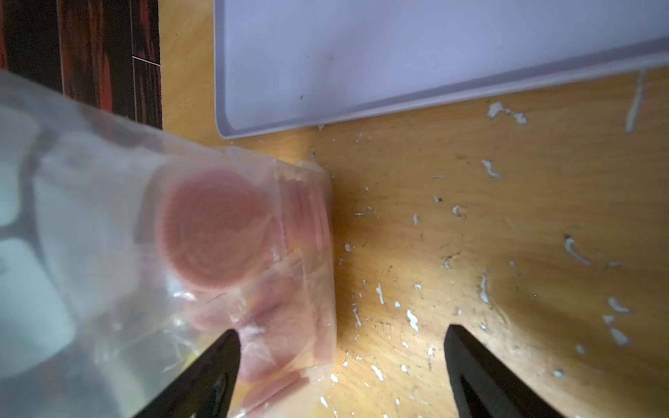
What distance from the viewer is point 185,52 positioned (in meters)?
0.412

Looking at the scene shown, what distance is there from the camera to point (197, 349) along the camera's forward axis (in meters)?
0.099

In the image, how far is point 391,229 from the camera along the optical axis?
5.70 inches

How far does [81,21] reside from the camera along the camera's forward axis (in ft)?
1.646

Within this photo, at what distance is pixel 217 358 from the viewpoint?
0.263 ft

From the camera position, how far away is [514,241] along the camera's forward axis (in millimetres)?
103

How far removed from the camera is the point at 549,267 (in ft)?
0.313

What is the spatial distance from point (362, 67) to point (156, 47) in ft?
2.351

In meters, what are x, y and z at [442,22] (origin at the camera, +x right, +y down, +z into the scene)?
(0.052, -0.086, 0.117)

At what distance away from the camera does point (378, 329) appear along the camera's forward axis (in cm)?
15.5

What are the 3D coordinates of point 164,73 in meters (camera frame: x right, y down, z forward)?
(-0.387, -0.277, 0.517)

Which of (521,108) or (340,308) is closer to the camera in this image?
(521,108)

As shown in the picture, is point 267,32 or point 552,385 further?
point 267,32

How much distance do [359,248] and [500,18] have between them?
0.132 metres

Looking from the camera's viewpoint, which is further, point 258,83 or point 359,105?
point 258,83

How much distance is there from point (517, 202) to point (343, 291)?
0.121 metres

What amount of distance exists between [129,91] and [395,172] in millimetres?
729

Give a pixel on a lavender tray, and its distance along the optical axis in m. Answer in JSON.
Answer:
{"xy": [362, 54], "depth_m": 0.151}
